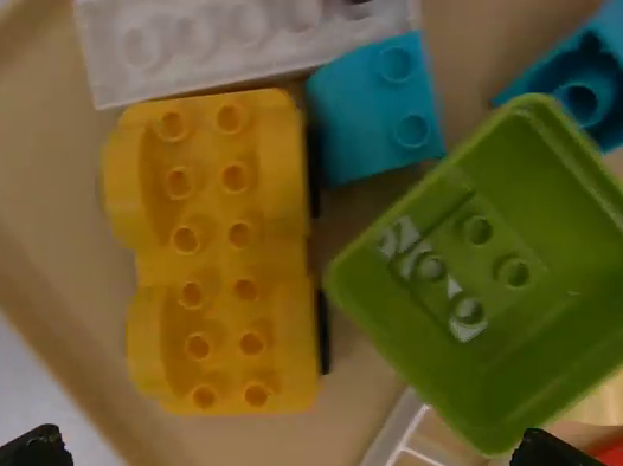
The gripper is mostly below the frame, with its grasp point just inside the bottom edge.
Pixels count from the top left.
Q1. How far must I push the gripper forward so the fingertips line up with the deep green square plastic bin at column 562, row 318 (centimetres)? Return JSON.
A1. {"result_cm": 3.7}

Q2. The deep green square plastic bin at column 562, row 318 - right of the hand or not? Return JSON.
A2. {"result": true}

